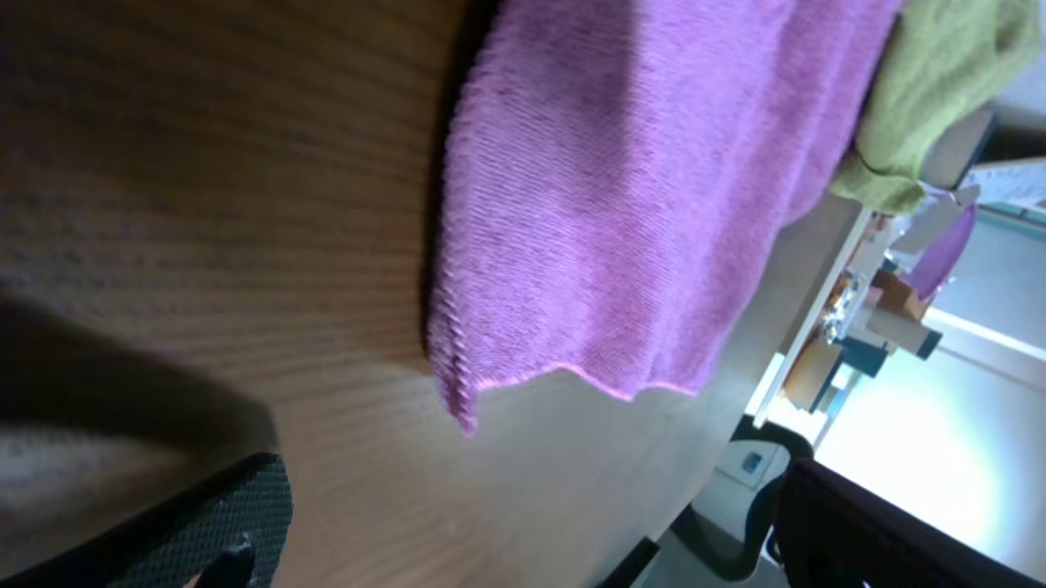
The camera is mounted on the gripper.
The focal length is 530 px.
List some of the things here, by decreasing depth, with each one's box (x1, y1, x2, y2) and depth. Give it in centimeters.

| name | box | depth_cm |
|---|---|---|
| cardboard box | [871, 271, 930, 322] | 164.9 |
| purple object | [902, 206, 976, 301] | 143.3 |
| olive green cloth | [830, 0, 1039, 214] | 33.5 |
| pink cloth | [430, 0, 899, 433] | 13.8 |

